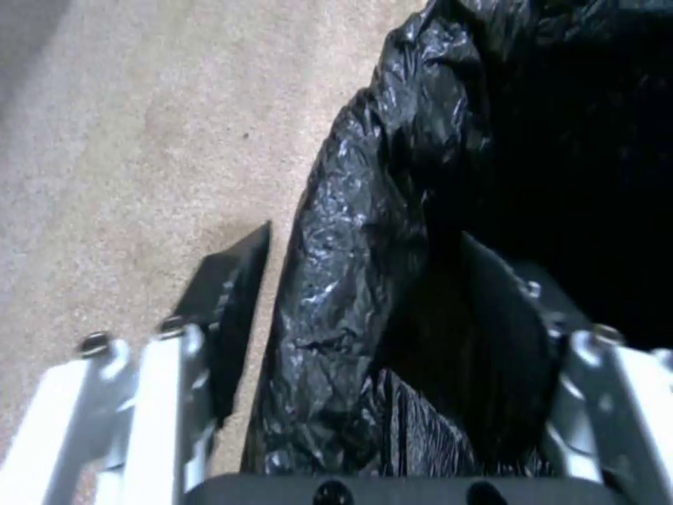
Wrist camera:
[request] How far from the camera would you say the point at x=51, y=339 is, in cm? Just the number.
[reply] 32.0
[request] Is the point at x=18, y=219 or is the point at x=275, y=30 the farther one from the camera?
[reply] point at x=275, y=30
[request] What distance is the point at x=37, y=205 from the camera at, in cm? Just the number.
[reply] 35.1
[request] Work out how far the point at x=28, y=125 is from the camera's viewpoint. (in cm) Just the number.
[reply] 37.2
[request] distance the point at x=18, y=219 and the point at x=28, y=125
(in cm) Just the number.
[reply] 8.4
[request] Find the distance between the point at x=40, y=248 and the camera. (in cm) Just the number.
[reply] 34.0
